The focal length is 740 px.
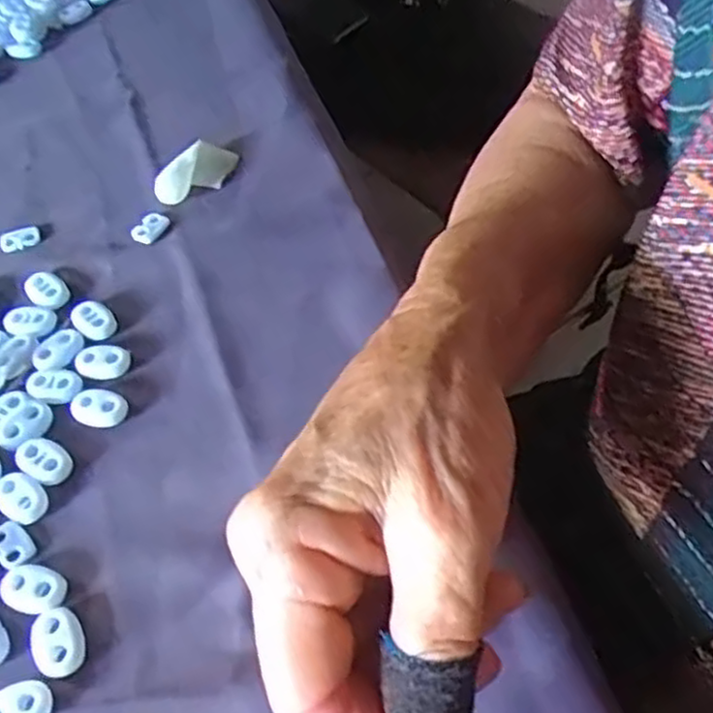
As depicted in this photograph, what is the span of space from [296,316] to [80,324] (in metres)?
0.09

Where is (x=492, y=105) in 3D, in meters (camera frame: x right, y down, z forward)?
(0.138, -0.254, 0.753)

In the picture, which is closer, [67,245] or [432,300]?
[432,300]

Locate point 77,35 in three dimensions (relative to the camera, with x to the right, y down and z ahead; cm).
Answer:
(-17.1, -19.7, 45.6)

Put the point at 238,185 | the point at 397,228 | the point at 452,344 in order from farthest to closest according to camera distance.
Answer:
1. the point at 397,228
2. the point at 238,185
3. the point at 452,344

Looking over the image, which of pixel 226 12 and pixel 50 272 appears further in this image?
pixel 226 12

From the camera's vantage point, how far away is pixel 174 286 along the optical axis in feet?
1.08

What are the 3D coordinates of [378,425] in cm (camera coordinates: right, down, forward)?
(0.5, 1.7, 18.0)

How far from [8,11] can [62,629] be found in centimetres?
38.8

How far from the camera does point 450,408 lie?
181 mm

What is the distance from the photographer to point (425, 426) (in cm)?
17.8

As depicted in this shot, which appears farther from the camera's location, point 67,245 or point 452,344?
point 67,245

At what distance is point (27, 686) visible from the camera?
9.24 inches

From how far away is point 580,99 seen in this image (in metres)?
0.29

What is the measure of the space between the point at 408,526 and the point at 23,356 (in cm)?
21.1

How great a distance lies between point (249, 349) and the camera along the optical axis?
0.31 metres

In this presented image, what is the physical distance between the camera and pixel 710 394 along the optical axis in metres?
0.22

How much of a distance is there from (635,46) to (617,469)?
151mm

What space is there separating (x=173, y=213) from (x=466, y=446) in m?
0.24

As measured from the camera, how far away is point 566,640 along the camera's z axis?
0.765 ft

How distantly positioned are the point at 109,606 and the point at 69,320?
13.1 cm

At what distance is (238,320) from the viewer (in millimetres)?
319

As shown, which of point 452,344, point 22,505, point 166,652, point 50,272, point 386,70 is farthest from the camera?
point 386,70
